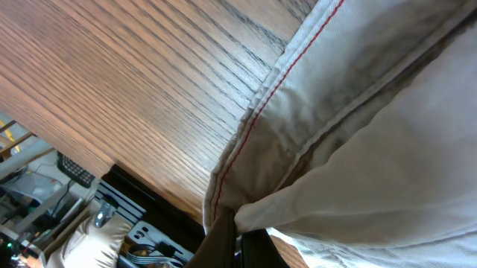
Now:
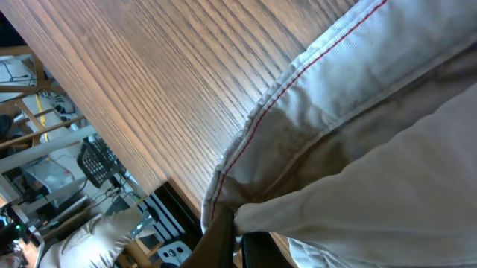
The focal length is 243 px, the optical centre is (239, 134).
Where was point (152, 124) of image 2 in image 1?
[75, 107]
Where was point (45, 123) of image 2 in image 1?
[12, 136]
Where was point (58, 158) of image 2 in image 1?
[38, 168]
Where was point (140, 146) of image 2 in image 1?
[75, 134]
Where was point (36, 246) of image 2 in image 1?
[36, 257]
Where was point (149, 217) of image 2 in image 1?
[107, 204]
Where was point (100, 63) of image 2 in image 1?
out of view
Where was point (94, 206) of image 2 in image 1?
[91, 206]
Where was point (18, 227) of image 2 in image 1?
[9, 245]
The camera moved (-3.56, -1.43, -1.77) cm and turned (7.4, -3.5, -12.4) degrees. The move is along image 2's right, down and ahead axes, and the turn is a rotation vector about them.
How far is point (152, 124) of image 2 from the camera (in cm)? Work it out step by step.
In image 1: (75, 107)
Lens distortion: small
Without the rotation = (75, 107) rotated by (-7.4, 3.5, 12.4) degrees = (104, 107)
Parallax in x = 104 − 152 = -48 px
Pixels from centre = 104 − 239 = -135 px
Depth = (focal length × move right − pixels from centre × move ahead) / parallax = (243 × (-3.56) − (-135) × (-1.77)) / (-48) = (-865.08 − 238.95) / (-48) = -1104.03 / (-48) = 23.0 cm
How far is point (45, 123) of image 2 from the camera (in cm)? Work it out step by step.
In image 1: (12, 136)
Lens distortion: small
Without the rotation = (12, 136) rotated by (-7.4, 3.5, 12.4) degrees = (40, 122)
Parallax in x = 40 − 45 = -5 px, too small to triangulate
Depth by eye ≈ 235.7 cm
